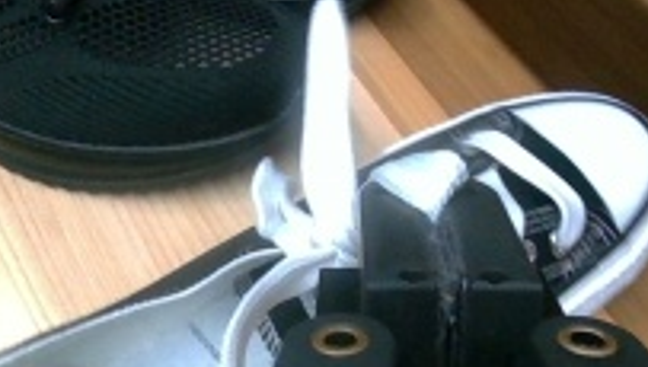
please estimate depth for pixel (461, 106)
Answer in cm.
31.9cm.
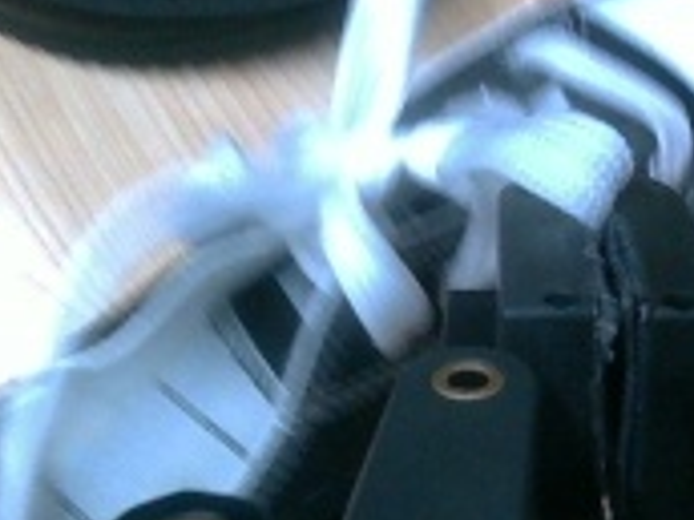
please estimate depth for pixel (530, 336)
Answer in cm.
8.2cm.
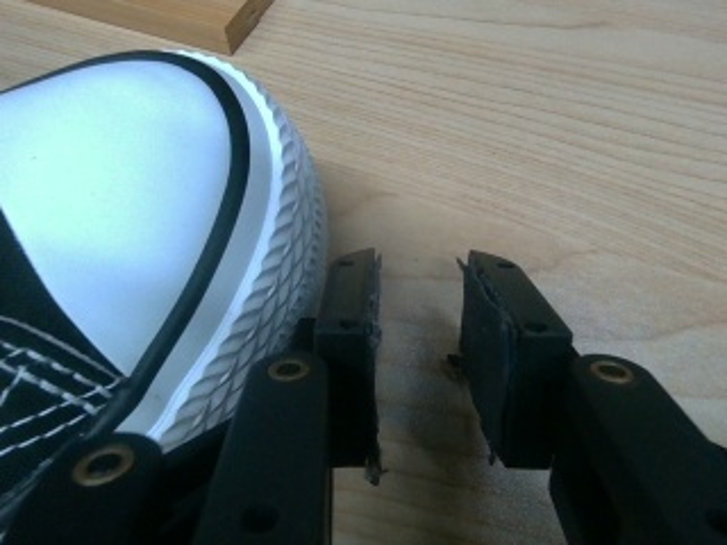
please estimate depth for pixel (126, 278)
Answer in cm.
7.2cm.
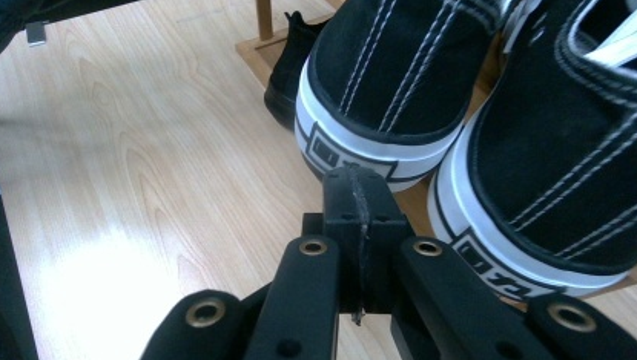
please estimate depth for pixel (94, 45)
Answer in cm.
46.0cm.
